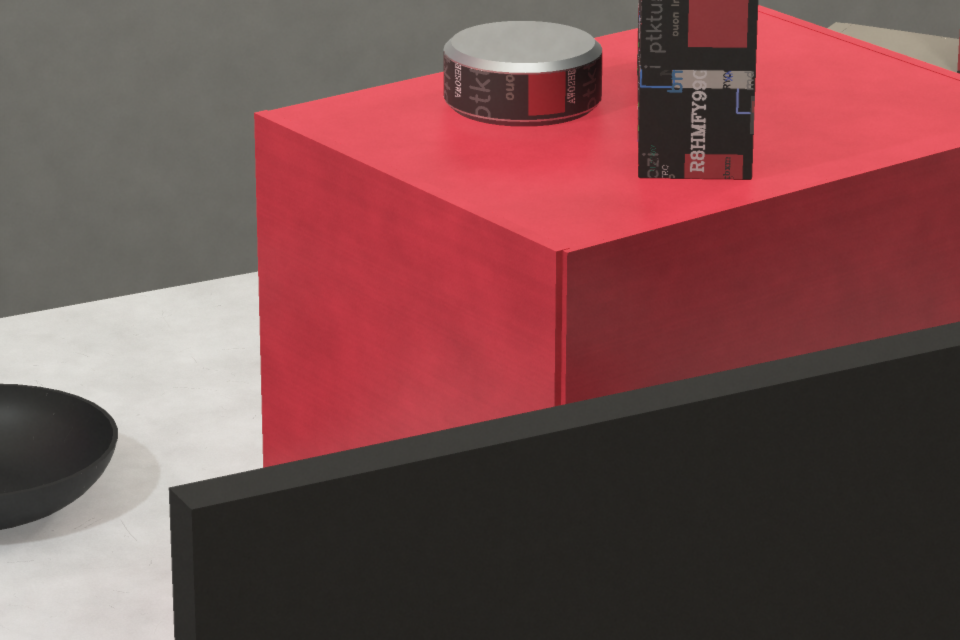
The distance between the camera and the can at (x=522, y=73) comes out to 170 cm.
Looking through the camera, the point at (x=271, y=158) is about 173 cm away.
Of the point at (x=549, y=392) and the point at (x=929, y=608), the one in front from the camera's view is the point at (x=929, y=608).
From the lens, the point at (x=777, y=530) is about 122 cm away.
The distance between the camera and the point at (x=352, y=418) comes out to 172 cm.
